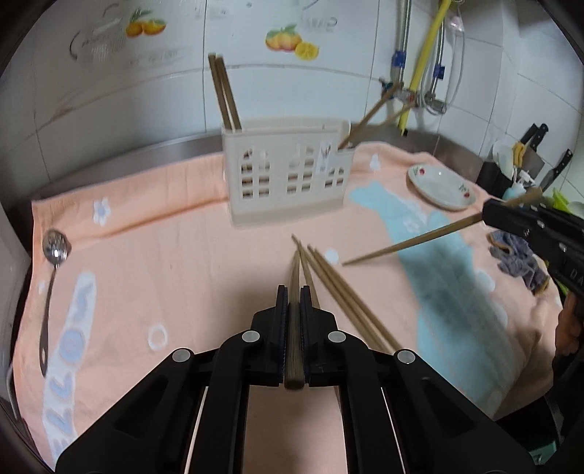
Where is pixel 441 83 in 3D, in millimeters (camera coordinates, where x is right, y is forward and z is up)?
(419, 424, 433)

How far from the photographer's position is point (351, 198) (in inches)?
16.09

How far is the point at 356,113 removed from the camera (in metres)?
0.42

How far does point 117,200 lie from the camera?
27.9 cm

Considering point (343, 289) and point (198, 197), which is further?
point (198, 197)

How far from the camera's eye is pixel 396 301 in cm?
24.3

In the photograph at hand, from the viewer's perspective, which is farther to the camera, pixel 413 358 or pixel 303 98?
pixel 303 98

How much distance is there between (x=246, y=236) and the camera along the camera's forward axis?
0.31 meters

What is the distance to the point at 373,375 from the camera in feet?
0.19

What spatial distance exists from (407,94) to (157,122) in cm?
46.3

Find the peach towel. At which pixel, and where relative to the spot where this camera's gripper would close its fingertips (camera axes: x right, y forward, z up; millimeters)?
(175, 255), offset (-158, 140, 8)

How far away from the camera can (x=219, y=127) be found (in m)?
0.33

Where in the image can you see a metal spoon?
[54,252]

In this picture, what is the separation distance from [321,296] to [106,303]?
27.1 centimetres

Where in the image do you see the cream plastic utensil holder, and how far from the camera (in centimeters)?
[288, 178], 29.6 centimeters

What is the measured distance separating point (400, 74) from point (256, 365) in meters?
0.53

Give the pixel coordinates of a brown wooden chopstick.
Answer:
(294, 288)

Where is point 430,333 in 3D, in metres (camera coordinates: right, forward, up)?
(0.157, 0.208, -0.113)

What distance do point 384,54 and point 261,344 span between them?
540 millimetres

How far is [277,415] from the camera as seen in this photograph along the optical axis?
0.14 metres

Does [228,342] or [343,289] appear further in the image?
[343,289]
